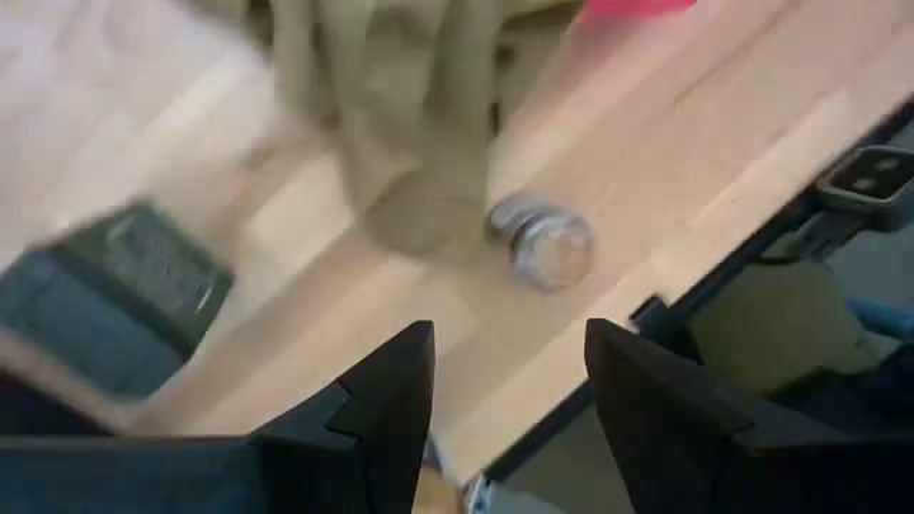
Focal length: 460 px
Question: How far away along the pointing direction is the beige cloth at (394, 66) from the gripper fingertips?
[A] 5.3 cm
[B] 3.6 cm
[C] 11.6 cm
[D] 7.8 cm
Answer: D

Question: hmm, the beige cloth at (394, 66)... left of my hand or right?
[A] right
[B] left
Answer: B

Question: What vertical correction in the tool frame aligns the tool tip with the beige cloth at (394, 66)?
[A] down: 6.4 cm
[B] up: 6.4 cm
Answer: B

